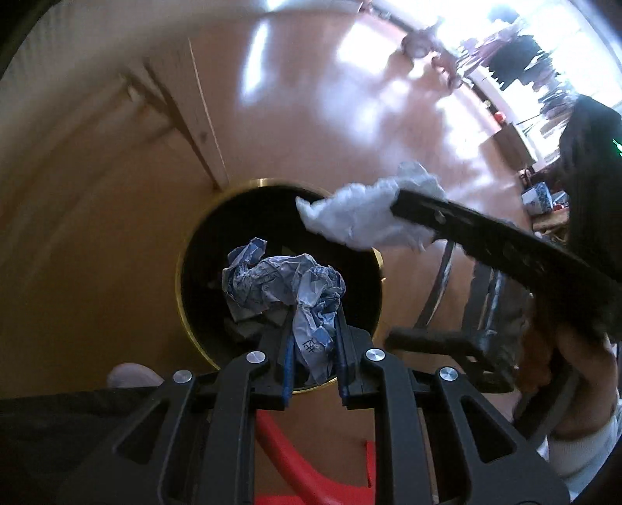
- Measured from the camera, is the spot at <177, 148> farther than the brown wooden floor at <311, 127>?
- no
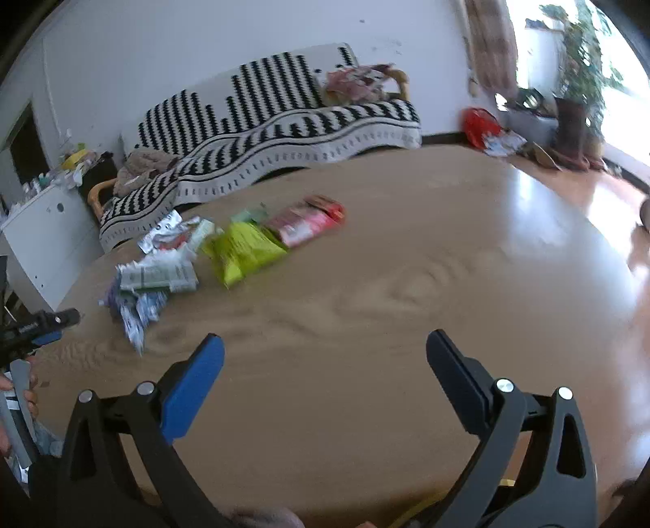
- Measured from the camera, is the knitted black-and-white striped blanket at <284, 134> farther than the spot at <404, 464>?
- yes
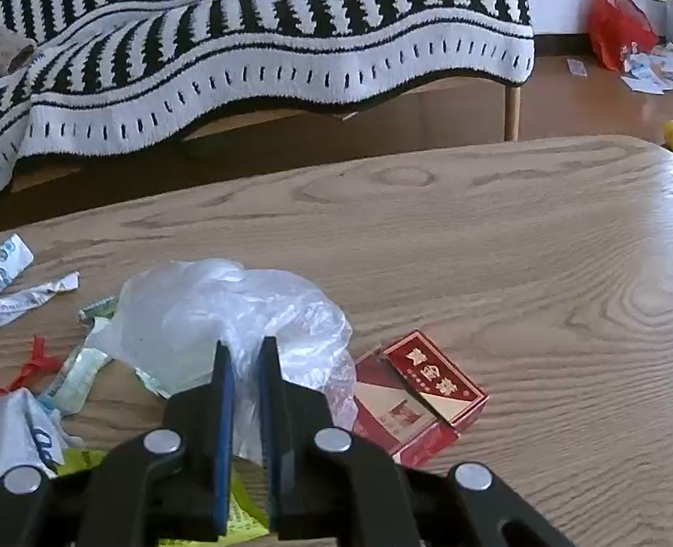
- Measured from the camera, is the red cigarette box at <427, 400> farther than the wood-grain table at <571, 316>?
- no
